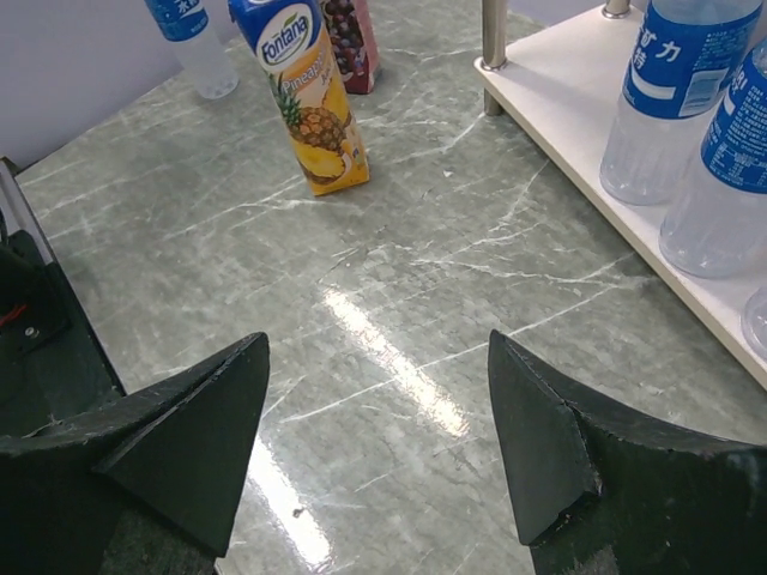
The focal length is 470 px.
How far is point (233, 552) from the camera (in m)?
0.38
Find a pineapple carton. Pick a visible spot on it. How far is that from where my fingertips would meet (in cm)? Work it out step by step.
Where the fingertips would meet: pixel (375, 343), depth ≈ 14.9 cm
Pineapple carton: pixel (285, 35), depth ≈ 40.0 cm
Ahead = object depth - fingertip depth = 40.0 - 14.9 = 25.1 cm
Right of the fingertips ≈ -8.6 cm
Down from the fingertips ≈ -23.2 cm
Total distance = √(ahead² + right² + down²) = √(25.1² + (-8.6)² + (-23.2)²) = 35.2 cm
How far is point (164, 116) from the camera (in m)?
0.71
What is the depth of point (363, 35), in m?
0.59
